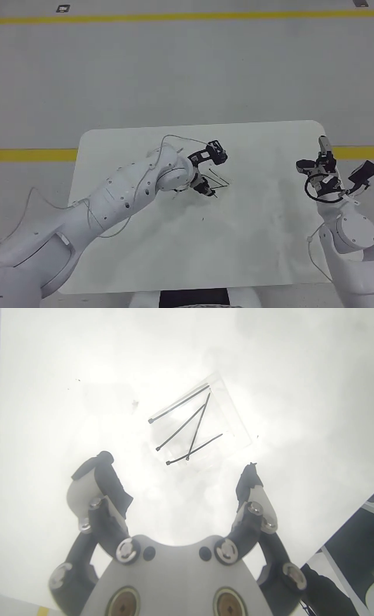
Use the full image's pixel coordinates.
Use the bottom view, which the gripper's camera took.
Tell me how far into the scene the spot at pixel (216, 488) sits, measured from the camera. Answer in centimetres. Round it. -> 22
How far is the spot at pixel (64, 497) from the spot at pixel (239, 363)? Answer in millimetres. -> 352
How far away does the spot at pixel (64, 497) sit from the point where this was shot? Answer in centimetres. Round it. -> 23
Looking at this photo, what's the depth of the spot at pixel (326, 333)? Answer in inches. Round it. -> 6
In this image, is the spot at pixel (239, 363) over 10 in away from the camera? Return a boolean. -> false
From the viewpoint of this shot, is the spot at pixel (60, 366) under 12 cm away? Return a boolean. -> false
